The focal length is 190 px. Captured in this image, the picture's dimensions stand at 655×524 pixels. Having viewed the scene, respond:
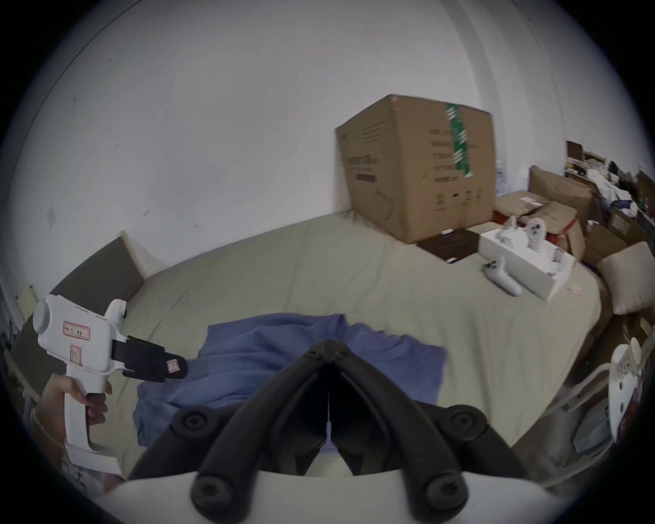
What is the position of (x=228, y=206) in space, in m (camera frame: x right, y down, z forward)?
(-0.556, -0.314, 0.967)

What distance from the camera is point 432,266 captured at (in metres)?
0.483

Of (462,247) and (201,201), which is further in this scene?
(201,201)

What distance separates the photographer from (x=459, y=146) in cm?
48.9

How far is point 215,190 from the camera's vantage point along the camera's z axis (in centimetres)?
91.1

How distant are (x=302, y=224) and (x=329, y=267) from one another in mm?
527

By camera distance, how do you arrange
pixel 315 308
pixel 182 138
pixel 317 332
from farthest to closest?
pixel 182 138, pixel 315 308, pixel 317 332

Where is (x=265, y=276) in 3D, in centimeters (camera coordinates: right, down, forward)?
(-20.4, 4.7, 61.7)

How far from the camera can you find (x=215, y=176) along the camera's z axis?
87.6 centimetres

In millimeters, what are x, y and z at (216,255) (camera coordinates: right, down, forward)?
(-593, -39, 925)

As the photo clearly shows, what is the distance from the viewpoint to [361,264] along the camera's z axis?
562 millimetres

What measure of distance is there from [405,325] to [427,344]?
0.060 m

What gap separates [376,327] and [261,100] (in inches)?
44.87

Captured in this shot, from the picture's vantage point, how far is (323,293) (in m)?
0.480

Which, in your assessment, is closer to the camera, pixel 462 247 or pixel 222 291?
pixel 462 247

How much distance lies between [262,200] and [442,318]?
100.5 centimetres

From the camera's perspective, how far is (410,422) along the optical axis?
0.043m

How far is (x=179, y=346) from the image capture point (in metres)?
0.383

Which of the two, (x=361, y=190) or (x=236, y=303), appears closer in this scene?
(x=236, y=303)

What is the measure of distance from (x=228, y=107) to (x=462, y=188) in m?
1.163

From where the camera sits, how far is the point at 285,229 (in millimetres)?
1024

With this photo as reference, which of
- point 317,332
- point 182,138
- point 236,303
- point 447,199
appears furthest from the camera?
point 182,138

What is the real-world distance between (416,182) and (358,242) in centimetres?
29.7
